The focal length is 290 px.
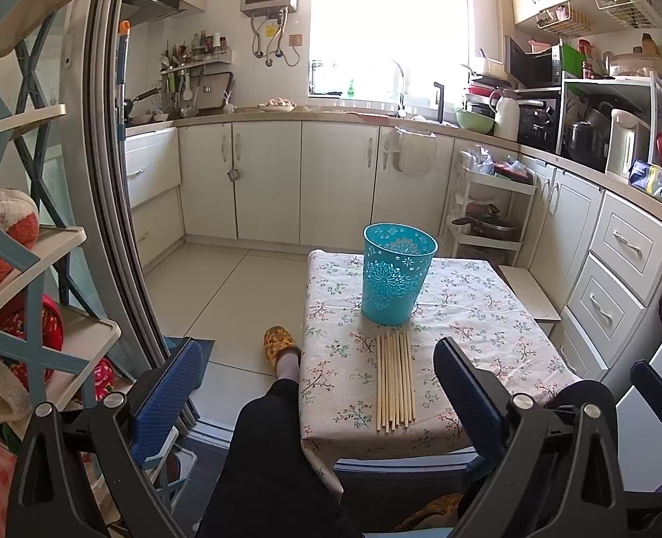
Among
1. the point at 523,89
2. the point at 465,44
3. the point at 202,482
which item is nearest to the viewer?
the point at 202,482

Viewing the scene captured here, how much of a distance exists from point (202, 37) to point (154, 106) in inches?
23.96

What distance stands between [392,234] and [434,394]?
0.31 m

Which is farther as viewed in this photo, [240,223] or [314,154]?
[240,223]

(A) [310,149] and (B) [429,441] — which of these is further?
(A) [310,149]

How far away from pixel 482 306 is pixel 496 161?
0.86m

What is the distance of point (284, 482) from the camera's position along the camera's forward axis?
27.0cm

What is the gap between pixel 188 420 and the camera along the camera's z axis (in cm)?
66.4

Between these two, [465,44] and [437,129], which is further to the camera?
[465,44]

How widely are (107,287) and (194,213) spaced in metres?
1.26

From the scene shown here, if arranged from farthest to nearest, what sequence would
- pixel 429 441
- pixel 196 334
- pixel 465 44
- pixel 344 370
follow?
pixel 465 44, pixel 196 334, pixel 344 370, pixel 429 441

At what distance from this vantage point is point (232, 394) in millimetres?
815

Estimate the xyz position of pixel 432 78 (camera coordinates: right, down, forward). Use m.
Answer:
(0.695, -1.253, 1.532)

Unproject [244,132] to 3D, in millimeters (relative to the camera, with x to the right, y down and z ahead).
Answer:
(-427, -679, 1274)

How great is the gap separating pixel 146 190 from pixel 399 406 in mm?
1369

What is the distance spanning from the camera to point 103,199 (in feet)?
1.14

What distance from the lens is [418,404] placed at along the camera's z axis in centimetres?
37.1

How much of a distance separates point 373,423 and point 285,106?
148.5 cm

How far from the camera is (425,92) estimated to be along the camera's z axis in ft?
5.22

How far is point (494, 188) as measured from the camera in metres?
1.24

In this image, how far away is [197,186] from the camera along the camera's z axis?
1.44 m

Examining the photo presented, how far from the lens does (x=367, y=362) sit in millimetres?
447

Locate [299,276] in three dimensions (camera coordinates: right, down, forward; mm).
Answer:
(-154, 39, 1426)
